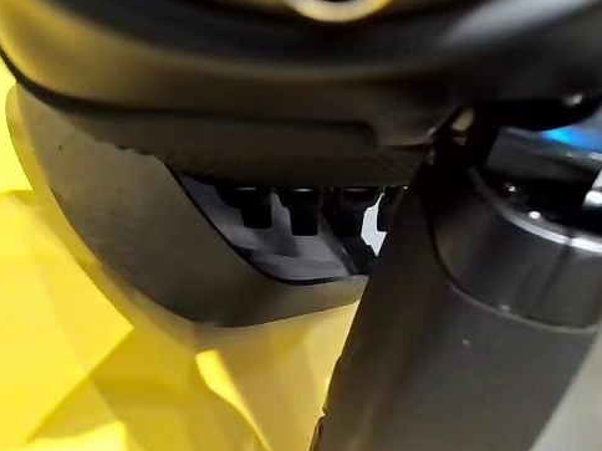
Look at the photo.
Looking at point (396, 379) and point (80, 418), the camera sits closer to point (396, 379).
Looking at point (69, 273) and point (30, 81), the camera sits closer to point (30, 81).
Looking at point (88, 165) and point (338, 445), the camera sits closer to point (338, 445).
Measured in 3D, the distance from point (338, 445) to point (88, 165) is 10.7 centimetres.
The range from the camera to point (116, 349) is 10.4 centimetres.
